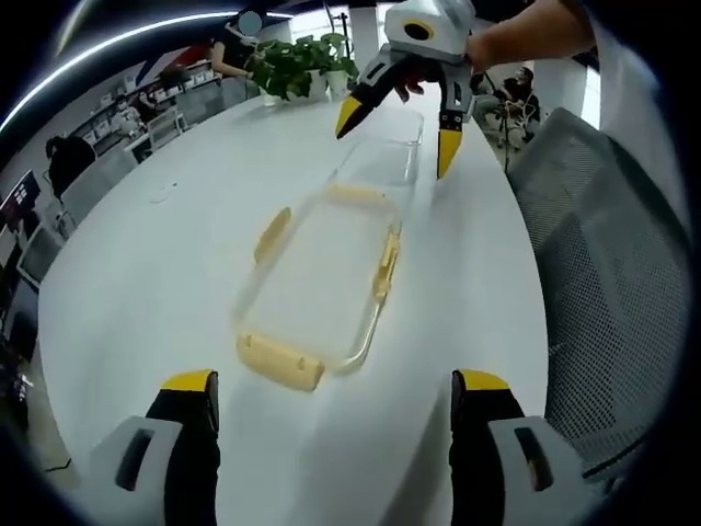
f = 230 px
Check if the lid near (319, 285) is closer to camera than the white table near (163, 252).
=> Yes
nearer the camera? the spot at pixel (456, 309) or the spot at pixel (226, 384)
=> The spot at pixel (226, 384) is the nearer one.
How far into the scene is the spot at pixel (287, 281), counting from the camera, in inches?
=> Looks like 7.5 in.
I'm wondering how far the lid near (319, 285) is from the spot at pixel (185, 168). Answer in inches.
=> About 19.6 in apart.
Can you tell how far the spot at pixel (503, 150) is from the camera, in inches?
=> I'd estimate 84.7 in.
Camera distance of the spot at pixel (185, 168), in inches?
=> Roughly 16.5 in from the viewpoint.
